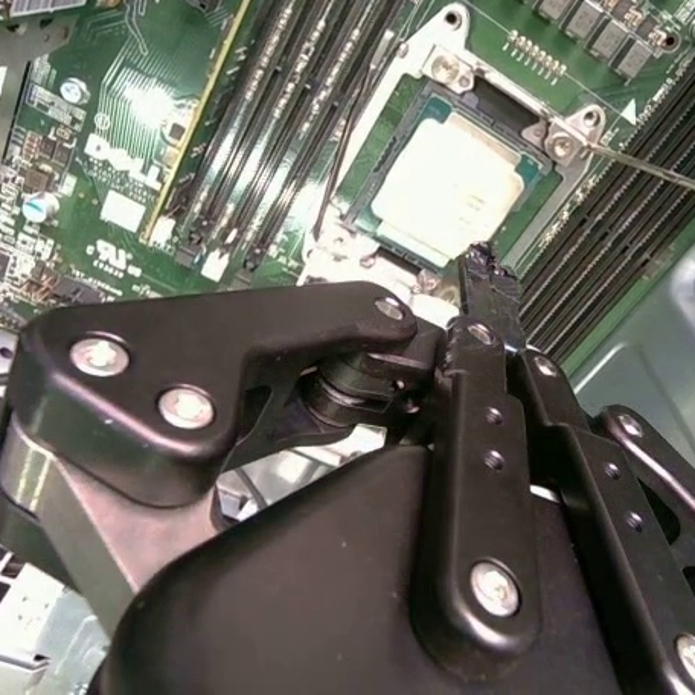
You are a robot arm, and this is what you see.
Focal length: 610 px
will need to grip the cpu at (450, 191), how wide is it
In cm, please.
About 4.2 centimeters across.
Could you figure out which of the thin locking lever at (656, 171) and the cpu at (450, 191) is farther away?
The cpu is further.
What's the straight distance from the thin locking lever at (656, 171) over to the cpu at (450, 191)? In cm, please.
I get 6.9 centimeters.
